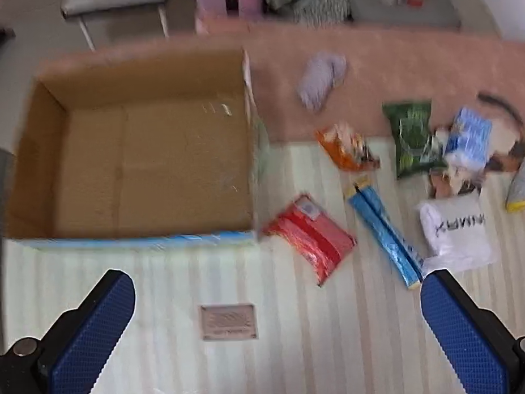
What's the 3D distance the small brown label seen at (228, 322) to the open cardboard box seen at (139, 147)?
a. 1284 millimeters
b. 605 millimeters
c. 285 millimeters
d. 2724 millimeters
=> c
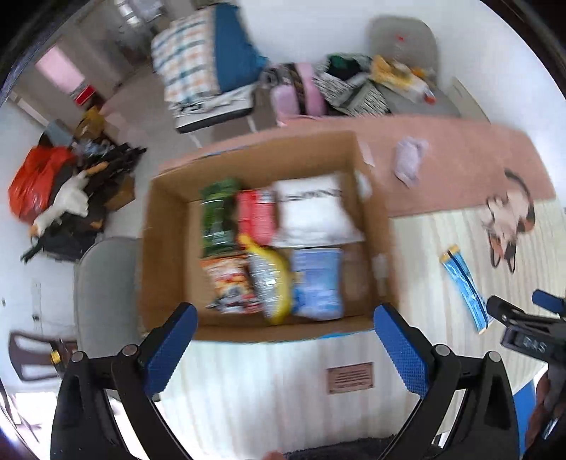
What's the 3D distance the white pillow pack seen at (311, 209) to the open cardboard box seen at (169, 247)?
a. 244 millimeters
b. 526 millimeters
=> a
